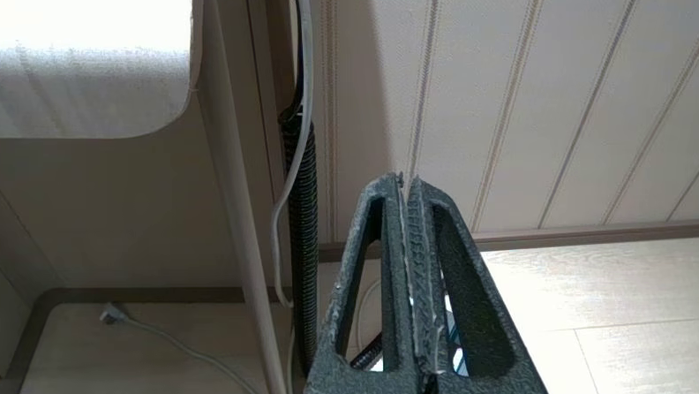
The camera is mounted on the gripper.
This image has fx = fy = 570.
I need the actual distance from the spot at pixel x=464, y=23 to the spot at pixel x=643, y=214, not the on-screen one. approx. 0.607 metres
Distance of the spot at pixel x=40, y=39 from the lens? approx. 0.222 metres
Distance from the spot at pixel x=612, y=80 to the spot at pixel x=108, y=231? approx. 0.777 metres
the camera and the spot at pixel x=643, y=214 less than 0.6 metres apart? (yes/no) no
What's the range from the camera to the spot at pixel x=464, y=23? approx. 0.730 metres
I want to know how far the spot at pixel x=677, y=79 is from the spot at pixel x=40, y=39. approx. 0.850 metres
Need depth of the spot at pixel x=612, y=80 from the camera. approx. 0.819 metres
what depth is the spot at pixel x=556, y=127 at approx. 0.889 metres
